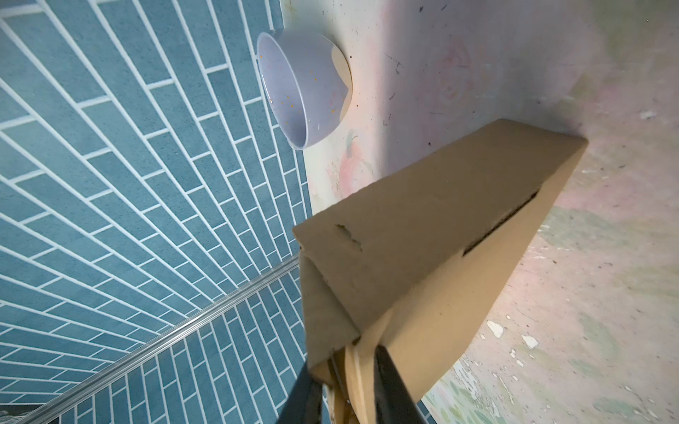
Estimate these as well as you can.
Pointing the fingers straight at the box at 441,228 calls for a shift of 4 cm to the right and 4 cm up.
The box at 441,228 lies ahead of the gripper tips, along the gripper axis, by 2 cm.
